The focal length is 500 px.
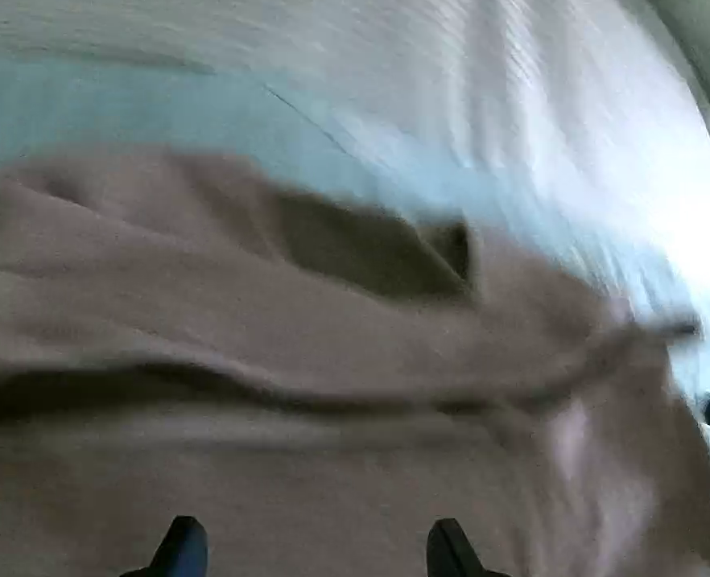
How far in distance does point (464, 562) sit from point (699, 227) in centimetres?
82.6

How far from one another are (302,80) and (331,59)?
0.030m

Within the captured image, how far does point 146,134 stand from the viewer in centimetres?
28.7

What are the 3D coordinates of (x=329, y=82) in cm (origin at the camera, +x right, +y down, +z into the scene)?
(-1.8, -17.6, 39.6)

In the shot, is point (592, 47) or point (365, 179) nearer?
point (365, 179)

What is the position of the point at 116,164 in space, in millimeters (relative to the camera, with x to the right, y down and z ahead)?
(-117, -68, 226)

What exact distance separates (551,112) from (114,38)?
16.01 inches

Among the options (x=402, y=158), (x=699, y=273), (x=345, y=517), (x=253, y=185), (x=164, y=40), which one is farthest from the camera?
(x=699, y=273)

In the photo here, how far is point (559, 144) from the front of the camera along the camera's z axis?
0.500 metres

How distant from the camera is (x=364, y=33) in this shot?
0.373 m

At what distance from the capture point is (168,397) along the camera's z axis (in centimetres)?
17.0

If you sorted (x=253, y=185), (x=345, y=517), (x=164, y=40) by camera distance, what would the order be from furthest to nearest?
(x=164, y=40) > (x=253, y=185) > (x=345, y=517)

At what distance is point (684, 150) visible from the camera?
57.2cm

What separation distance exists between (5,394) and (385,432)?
0.501 ft

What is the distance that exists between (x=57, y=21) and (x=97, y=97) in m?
0.090

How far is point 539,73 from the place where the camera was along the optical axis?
438mm

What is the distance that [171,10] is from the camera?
0.316 meters

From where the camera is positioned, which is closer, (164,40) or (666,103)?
(164,40)

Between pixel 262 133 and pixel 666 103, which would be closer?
pixel 262 133

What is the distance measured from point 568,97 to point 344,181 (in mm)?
290

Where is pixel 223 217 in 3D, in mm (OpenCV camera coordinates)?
(-65, -37, 244)

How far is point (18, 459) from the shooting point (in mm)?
140

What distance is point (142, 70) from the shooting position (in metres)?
0.324
